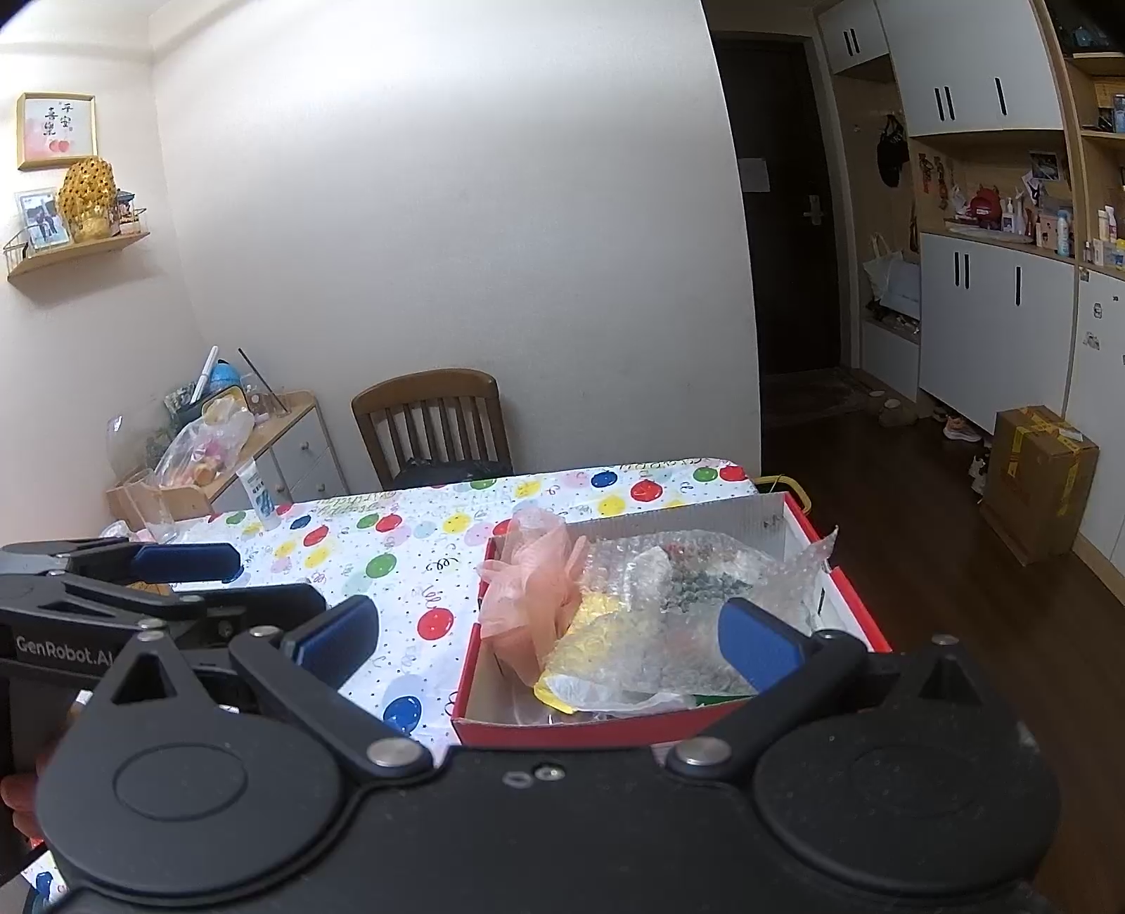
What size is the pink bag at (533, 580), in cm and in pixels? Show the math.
Real size ≈ 10.5 cm
Edges: (493, 649), (565, 527)
Apparent size = √((565 − 493)² + (649 − 527)²) = 142 px
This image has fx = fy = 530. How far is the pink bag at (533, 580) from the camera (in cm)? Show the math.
Distance = focal length × real size / apparent size = 530 × 10.5 / 142 = 39.2 cm
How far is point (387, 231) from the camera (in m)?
1.232
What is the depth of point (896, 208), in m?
2.179
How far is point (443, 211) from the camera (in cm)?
121.0
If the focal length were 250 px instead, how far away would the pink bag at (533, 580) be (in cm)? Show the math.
Distance = focal length × real size / apparent size = 250 × 10.5 / 142 = 18.5 cm
